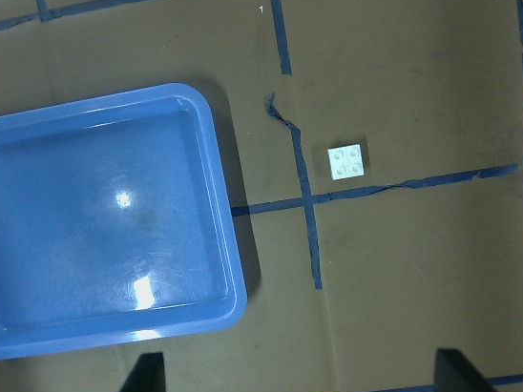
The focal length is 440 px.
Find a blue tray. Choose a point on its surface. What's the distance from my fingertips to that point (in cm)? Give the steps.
Where the fingertips would meet: pixel (297, 362), depth ≈ 16.0 cm
Blue tray: pixel (95, 234), depth ≈ 50.3 cm
Forward = object depth - fingertip depth = 50.3 - 16.0 = 34.3 cm
Right of the fingertips ≈ -20.7 cm
Down from the fingertips ≈ -1.8 cm
Distance = √(forward² + right² + down²) = √(34.3² + (-20.7)² + (-1.8)²) = 40.1 cm
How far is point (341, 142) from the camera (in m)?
0.47
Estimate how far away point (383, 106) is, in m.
0.46
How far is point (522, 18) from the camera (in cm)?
43.7
